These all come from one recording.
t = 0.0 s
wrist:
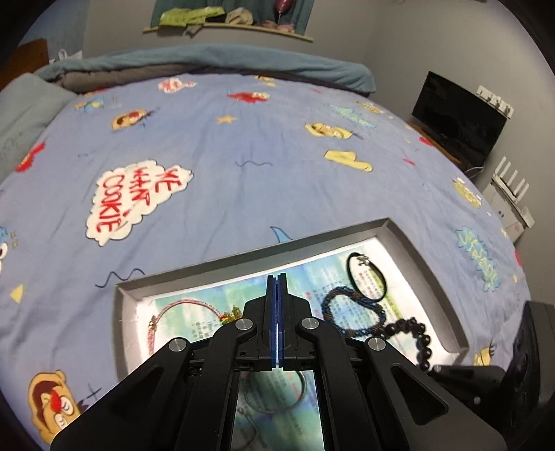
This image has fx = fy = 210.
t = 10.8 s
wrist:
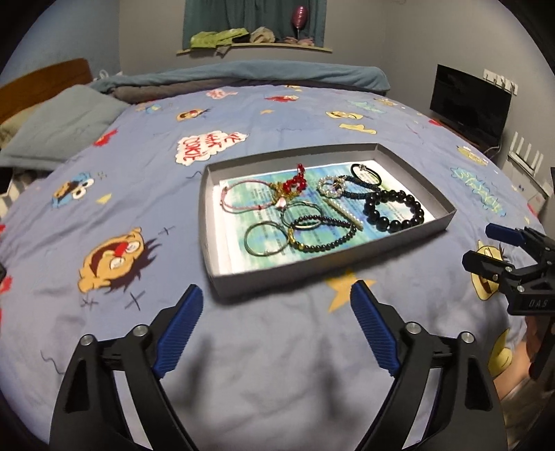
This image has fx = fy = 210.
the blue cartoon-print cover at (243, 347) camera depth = 14.8 centimetres
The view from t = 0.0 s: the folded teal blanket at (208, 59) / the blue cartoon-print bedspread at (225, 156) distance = 75.7 centimetres
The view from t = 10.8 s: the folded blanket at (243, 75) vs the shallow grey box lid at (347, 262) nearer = the shallow grey box lid
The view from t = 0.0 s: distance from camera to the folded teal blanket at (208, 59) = 67.9 centimetres
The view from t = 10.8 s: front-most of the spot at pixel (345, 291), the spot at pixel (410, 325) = the spot at pixel (410, 325)
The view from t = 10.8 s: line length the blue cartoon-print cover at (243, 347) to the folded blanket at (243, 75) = 119.9 centimetres
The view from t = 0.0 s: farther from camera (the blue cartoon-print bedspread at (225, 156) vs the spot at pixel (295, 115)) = the spot at pixel (295, 115)
